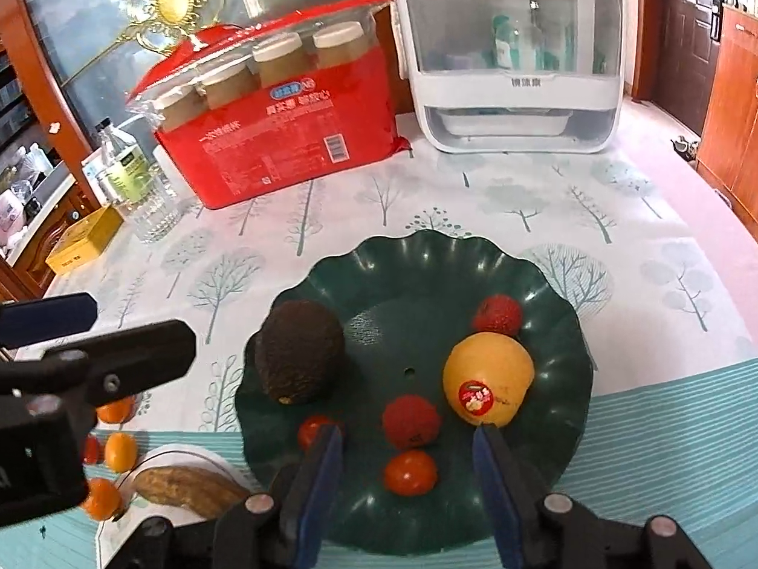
To bring the orange at (488, 377) to the avocado, should the robot move it toward the left or the right side of the image? left
To place the green plate at (563, 308) at the avocado, which direction across the image would it travel, left or right? left
Based on the photo, is the orange at (488, 377) narrow enough to grip with fingers that open to 30 mm? no
